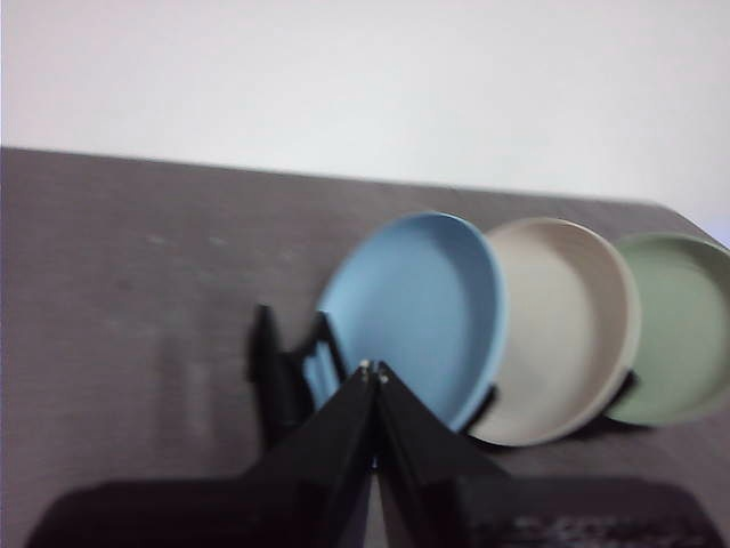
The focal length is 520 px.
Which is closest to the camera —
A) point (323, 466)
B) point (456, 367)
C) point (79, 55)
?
point (323, 466)

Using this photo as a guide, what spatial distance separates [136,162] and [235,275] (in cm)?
26.5

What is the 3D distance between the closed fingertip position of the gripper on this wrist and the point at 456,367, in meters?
0.24

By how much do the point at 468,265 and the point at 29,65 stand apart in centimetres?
58.1

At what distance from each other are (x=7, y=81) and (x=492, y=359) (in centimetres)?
65.2

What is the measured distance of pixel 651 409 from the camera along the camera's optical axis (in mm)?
485

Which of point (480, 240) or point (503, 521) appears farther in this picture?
point (480, 240)

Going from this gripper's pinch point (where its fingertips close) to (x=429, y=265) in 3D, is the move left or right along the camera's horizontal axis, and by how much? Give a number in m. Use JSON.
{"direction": "right", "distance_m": 0.047}

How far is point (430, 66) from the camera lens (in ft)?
2.55

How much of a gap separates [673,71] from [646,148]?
151mm

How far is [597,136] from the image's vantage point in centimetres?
96.4

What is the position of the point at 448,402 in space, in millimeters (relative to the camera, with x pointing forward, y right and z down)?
(351, 51, 87)

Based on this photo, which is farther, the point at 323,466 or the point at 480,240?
the point at 480,240

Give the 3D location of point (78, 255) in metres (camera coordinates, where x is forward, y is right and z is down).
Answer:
(0.528, -0.299, -0.020)

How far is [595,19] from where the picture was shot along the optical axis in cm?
81.9

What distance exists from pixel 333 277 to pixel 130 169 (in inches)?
12.48

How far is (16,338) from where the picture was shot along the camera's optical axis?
1.405 ft

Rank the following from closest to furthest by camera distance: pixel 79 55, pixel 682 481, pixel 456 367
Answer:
pixel 456 367 → pixel 682 481 → pixel 79 55

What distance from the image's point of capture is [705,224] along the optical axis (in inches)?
48.31

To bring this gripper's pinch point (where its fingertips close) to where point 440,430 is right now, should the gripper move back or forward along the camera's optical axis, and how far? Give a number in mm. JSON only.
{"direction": "back", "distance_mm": 39}

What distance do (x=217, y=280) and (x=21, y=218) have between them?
217mm

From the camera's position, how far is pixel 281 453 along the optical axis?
3.40 inches

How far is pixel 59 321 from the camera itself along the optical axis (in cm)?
45.3

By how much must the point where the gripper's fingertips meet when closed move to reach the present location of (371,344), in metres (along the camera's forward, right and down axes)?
(0.313, -0.002, 0.033)

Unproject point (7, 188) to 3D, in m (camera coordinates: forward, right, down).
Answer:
(0.587, -0.413, -0.097)

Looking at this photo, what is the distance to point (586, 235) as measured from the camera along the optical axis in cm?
43.4

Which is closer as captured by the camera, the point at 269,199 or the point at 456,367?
the point at 456,367
